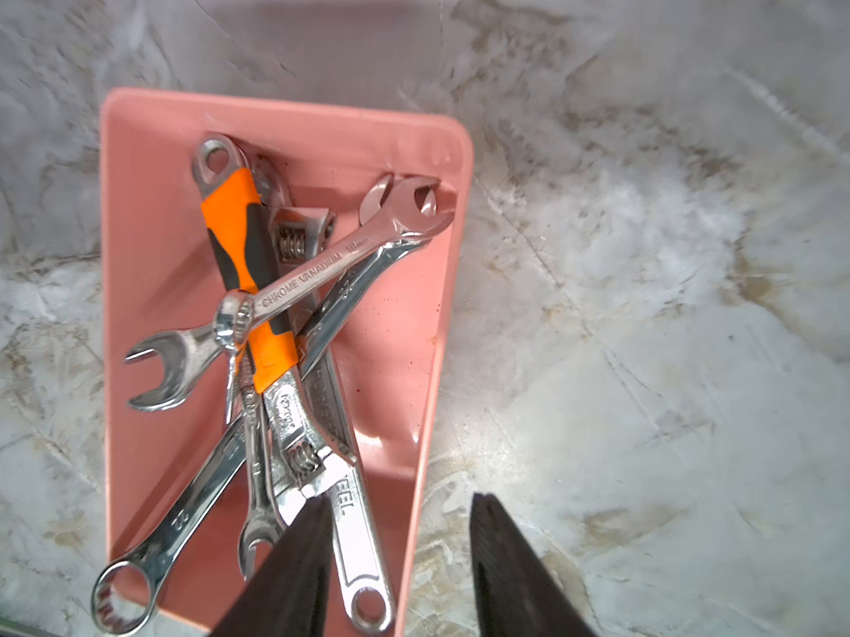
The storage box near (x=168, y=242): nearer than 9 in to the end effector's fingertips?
yes
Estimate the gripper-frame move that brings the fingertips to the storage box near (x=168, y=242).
4.9 in to the left, then 1.1 in up, then 4.9 in forward
